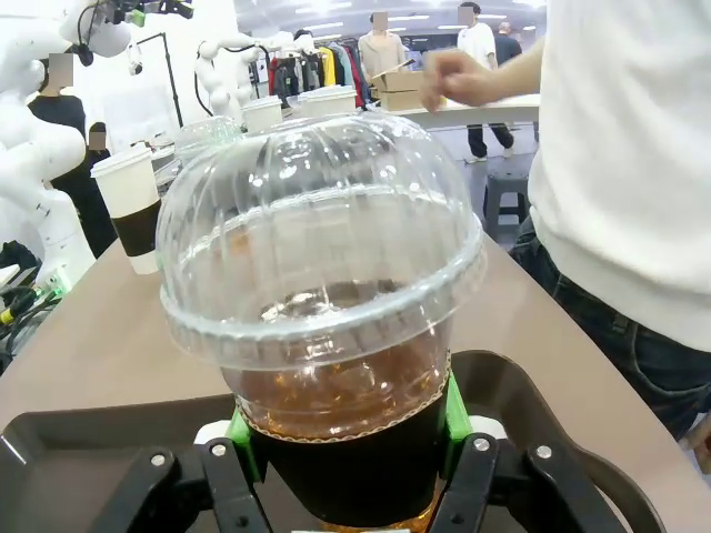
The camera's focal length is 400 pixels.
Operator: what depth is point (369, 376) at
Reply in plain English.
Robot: 3.5in.
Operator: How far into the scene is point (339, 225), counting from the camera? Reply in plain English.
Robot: The depth is 3.2in.
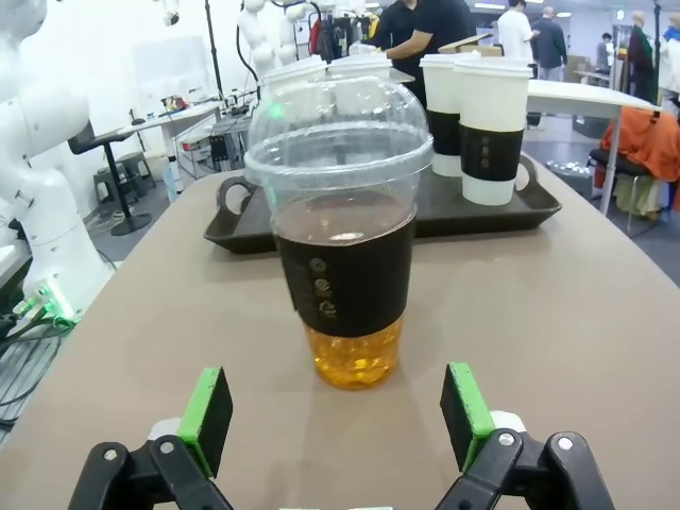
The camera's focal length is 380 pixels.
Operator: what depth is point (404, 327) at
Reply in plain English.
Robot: 11.1in.
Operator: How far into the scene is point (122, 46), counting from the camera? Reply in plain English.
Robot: The depth is 113.0in.
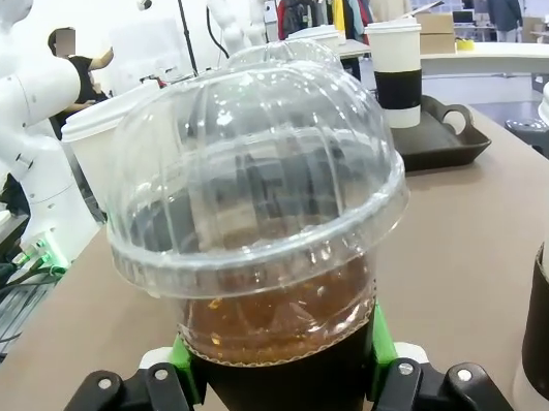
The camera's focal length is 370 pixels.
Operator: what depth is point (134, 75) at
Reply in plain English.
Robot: 80.3in.
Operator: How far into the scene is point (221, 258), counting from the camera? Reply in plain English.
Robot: The depth is 3.1in.
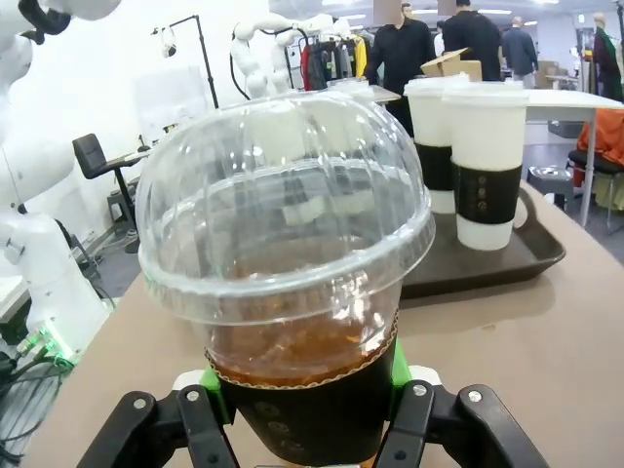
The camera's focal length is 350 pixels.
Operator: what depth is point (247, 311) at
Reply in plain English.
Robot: 3.1in.
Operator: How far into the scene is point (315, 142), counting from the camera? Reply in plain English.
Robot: The depth is 3.4in.
